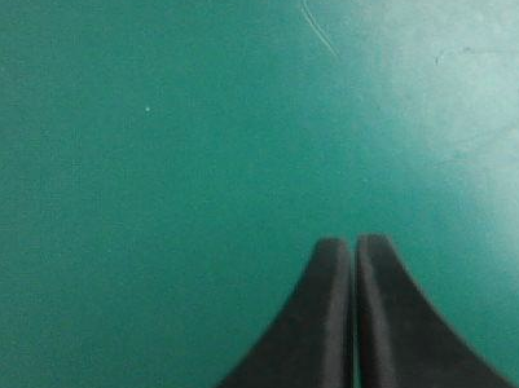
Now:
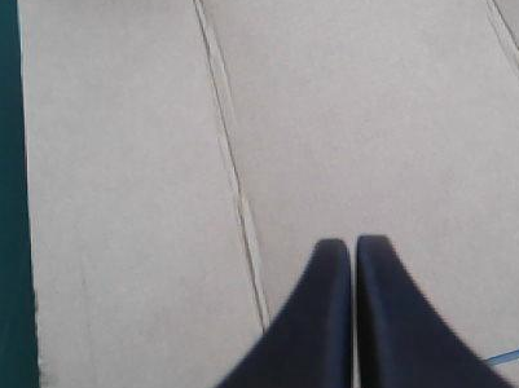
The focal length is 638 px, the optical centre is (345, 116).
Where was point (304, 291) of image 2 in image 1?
on the gripper
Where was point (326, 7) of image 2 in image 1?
out of view
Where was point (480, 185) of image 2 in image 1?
out of view
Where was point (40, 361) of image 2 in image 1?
out of view
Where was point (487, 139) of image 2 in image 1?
out of view
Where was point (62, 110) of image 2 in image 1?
out of view
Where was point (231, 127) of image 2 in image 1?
out of view
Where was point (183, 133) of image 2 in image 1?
out of view
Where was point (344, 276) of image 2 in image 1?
on the gripper
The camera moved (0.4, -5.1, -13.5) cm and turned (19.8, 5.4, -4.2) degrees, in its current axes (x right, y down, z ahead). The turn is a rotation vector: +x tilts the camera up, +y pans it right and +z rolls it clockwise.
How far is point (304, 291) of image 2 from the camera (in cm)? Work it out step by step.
Same point in image 1: it moves with the camera, so can't triangulate
Depth: about 9.5 cm
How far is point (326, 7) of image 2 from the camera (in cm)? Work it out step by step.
Same point in image 1: out of view, so can't triangulate
Depth: about 40.3 cm
